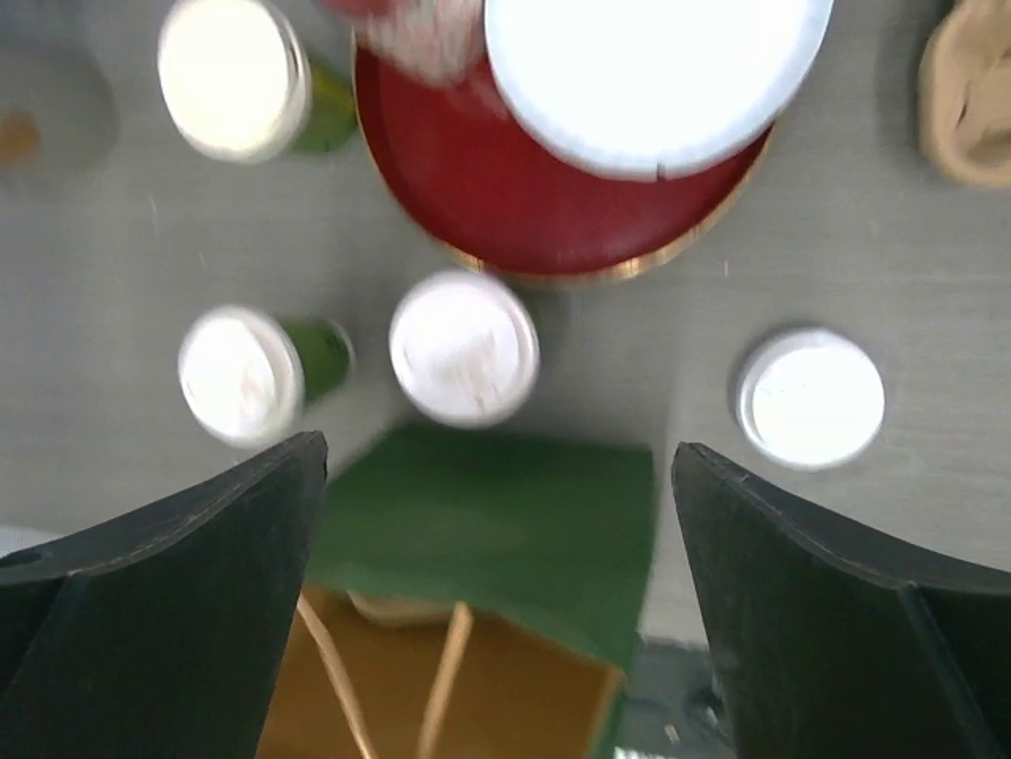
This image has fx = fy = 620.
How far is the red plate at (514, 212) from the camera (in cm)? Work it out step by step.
Actual size ≈ 25.8 cm
Edges: (364, 137), (715, 221)
Apparent size = √((715 − 364)² + (221 − 137)²) = 361 px
Distance = focal length × actual size ÷ apparent size = 620 × 25.8 ÷ 361 = 44.3 cm
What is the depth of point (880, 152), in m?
0.396
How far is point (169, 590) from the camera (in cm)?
8.1
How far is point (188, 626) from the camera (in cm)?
8.6
